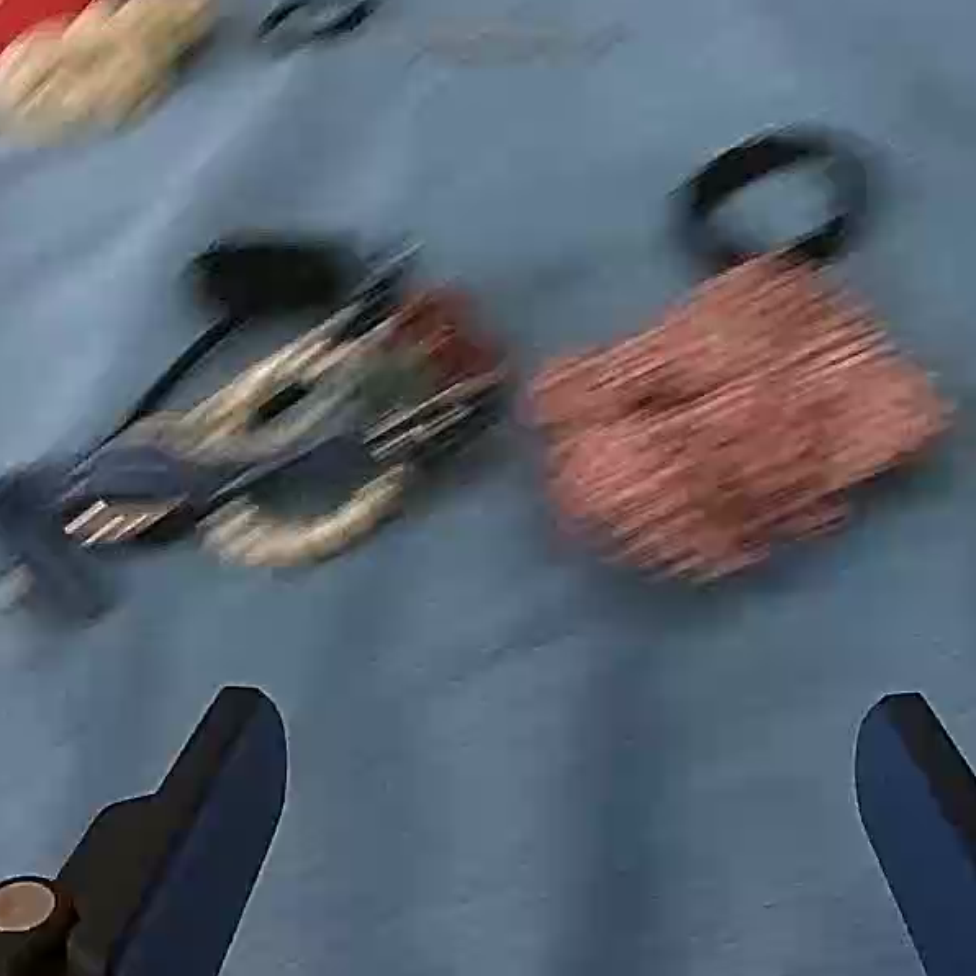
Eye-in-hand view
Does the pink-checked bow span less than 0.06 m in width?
Nope.

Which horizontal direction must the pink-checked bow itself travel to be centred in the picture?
Left.

